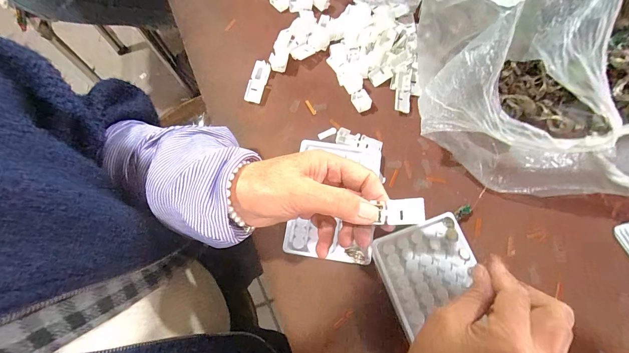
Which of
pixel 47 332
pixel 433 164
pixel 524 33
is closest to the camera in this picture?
pixel 47 332

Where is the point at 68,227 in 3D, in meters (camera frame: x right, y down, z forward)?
(-0.164, 0.034, 0.197)

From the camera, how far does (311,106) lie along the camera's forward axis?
0.367 m

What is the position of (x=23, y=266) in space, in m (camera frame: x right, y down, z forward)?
(-0.172, 0.053, 0.175)

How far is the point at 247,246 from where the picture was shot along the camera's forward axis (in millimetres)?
320

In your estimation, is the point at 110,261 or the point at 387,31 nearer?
the point at 110,261

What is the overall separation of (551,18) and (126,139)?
423 mm

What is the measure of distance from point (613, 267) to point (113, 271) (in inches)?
19.40

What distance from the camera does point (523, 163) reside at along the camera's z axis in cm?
32.6

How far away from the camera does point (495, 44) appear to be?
0.241m

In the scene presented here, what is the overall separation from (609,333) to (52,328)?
19.32 inches

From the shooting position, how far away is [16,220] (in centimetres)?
17.3

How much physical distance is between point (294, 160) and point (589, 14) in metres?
0.256

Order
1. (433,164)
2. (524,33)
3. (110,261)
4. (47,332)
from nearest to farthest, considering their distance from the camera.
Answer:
1. (47,332)
2. (110,261)
3. (524,33)
4. (433,164)

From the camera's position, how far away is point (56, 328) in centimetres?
18.5

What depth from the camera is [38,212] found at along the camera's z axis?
0.182 m

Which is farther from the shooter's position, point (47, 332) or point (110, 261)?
point (110, 261)

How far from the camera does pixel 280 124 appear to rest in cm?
36.2

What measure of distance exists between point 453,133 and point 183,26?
372 mm

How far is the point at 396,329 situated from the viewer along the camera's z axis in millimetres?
304

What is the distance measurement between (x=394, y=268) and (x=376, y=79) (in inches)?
9.11

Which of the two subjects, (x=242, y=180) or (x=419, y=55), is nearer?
(x=242, y=180)

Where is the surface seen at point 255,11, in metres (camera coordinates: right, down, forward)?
(-0.082, -0.231, 0.411)
